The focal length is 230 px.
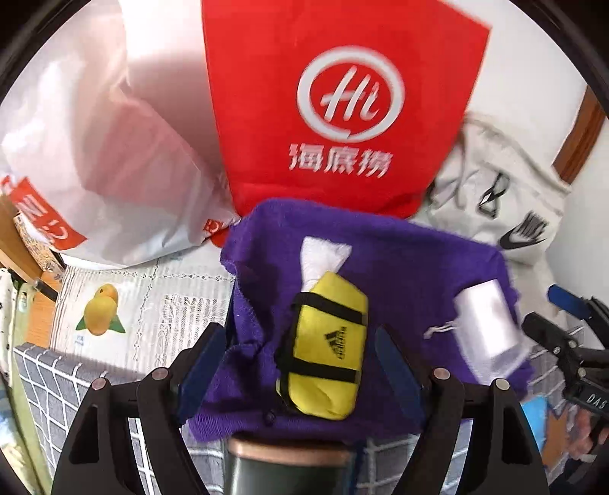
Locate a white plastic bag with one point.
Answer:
(95,152)

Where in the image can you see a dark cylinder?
(289,472)

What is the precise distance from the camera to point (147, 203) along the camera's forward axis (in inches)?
6.50

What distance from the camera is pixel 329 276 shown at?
0.18m

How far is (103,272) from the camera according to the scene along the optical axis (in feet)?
0.72

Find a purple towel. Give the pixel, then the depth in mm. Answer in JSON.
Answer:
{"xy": [400, 266], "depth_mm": 249}

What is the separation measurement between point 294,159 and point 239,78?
93mm

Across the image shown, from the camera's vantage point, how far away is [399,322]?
0.22 meters

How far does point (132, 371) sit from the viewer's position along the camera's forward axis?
0.17 metres

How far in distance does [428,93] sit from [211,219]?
259 millimetres

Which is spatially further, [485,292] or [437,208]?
[437,208]

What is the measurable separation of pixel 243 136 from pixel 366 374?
23.8 centimetres

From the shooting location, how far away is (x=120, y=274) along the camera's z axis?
0.726 feet

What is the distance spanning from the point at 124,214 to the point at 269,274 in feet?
0.48

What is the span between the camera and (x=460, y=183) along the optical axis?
9.14 inches

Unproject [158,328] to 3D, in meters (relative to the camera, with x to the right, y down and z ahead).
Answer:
(-0.143, 0.065, 0.198)

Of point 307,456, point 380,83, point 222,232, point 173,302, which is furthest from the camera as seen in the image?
point 222,232

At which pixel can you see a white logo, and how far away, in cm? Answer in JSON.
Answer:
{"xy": [342, 106], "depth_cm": 15.4}

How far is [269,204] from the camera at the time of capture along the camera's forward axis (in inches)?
9.42

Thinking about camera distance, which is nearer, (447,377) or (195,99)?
(447,377)

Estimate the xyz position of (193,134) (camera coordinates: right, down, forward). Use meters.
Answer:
(-0.118, -0.144, 0.210)
